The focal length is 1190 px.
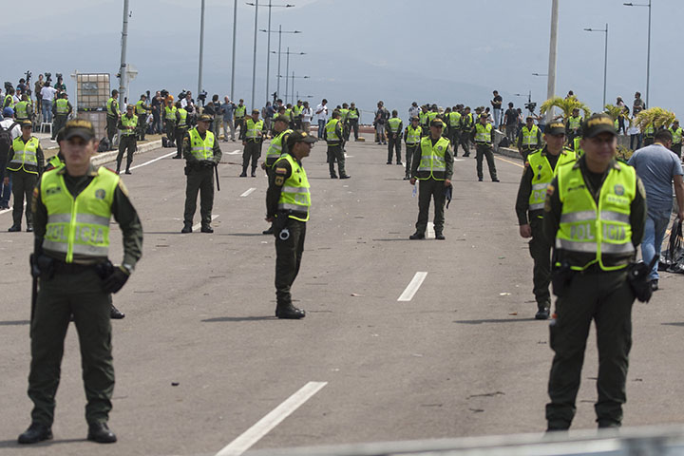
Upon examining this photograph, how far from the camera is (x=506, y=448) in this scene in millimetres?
3258

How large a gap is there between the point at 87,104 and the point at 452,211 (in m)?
21.4

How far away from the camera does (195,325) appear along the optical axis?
40.2 feet

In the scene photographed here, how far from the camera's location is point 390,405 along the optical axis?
876cm

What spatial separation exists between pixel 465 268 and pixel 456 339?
18.6 ft

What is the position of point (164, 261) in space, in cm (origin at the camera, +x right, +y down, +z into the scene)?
(-263, 50, 1770)

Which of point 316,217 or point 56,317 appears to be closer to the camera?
point 56,317

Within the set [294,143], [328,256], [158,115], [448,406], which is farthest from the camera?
[158,115]

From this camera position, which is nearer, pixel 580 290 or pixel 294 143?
pixel 580 290

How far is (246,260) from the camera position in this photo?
58.8 ft

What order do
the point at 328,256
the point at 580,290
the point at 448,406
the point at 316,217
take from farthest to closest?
the point at 316,217
the point at 328,256
the point at 448,406
the point at 580,290

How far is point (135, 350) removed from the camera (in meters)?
10.9

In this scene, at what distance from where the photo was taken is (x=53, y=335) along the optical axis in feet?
25.4

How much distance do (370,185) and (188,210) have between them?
11650mm

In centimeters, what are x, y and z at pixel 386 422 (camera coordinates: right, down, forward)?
(30, 134, 822)

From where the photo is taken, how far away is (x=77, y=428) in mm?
8039

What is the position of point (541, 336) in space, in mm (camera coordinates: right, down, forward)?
(1970, 1072, 11750)

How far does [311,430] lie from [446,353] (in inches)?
121

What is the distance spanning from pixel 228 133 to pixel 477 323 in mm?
49297

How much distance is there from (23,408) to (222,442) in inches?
70.1

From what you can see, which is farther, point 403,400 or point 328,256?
point 328,256

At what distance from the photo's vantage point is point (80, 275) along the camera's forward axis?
7676 mm

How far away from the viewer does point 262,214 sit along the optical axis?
82.7 feet
